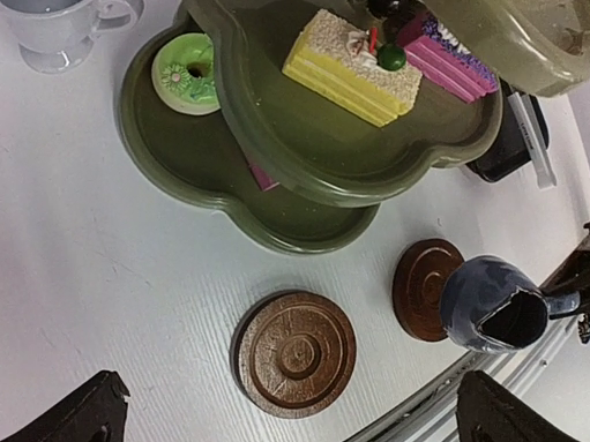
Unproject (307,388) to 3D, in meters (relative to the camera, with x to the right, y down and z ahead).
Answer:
(0.011, 0.142, 0.313)

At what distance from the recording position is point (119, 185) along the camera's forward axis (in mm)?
274

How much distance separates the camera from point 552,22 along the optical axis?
0.123 metres

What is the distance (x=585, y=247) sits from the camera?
12.42 inches

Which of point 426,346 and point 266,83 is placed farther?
point 426,346

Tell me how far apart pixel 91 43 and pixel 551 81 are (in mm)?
313

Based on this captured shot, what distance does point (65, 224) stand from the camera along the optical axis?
0.827 ft

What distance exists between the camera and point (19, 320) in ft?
0.747

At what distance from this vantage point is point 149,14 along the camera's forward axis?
0.972ft

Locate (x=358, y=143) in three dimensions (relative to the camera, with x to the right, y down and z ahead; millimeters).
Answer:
(35, -42, 209)

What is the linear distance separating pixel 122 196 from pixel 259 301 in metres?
0.135

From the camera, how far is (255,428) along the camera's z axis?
0.297 m

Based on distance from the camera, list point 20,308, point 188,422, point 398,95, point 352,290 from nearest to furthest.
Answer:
point 398,95, point 20,308, point 188,422, point 352,290

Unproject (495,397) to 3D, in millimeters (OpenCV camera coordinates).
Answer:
(47, 42, 78)

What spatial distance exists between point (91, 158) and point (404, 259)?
29.8 centimetres

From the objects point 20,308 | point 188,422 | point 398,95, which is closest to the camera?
point 398,95

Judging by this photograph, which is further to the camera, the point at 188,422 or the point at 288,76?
the point at 188,422

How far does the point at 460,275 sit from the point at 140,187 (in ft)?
0.904

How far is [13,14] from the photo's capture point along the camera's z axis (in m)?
0.165

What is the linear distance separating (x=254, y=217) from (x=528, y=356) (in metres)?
0.432

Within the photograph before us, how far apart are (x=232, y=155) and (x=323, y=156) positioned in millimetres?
134

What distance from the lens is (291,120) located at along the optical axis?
0.193 metres

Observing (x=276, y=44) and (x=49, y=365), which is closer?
(x=276, y=44)
